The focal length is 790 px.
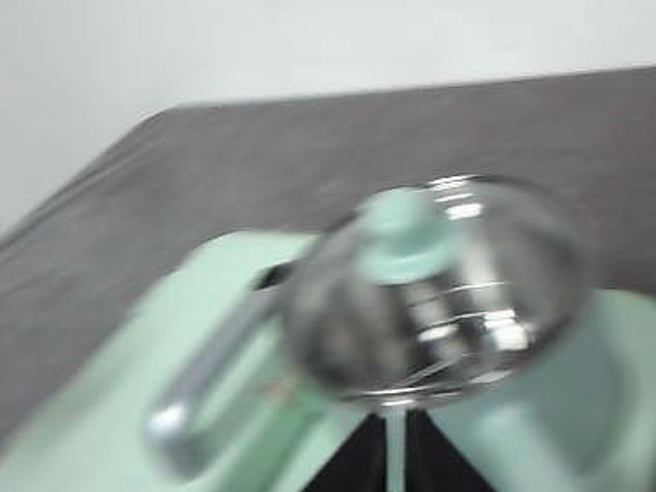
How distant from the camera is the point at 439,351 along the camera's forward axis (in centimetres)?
38.1

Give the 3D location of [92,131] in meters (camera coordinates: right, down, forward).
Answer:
(-0.363, -0.178, 1.271)

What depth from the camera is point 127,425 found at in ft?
1.521

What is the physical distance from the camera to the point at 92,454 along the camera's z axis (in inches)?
17.95

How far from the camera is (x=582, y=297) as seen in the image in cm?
32.8

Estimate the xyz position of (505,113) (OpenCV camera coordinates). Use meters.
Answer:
(0.178, -0.133, 0.789)

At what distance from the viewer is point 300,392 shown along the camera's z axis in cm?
45.1

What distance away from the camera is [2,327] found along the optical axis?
2.665ft

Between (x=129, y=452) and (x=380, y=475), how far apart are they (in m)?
0.371

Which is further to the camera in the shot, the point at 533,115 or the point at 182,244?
the point at 182,244

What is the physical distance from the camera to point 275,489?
42.9cm

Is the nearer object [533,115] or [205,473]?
[205,473]

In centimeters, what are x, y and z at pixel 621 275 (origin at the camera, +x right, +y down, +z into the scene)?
(20.4, 2.1, 53.9)

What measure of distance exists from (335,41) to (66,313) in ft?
1.417

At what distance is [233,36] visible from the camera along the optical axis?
1.016m

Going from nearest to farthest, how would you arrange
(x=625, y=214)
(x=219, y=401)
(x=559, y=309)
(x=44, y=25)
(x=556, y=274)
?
1. (x=559, y=309)
2. (x=556, y=274)
3. (x=219, y=401)
4. (x=625, y=214)
5. (x=44, y=25)

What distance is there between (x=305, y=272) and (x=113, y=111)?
88.9 centimetres

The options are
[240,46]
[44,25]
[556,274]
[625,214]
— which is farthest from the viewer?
[44,25]

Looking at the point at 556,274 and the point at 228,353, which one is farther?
the point at 228,353

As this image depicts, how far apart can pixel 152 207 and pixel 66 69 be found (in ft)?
1.329

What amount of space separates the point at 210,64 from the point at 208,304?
604mm

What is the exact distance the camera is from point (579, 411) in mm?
342

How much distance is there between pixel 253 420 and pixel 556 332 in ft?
0.602
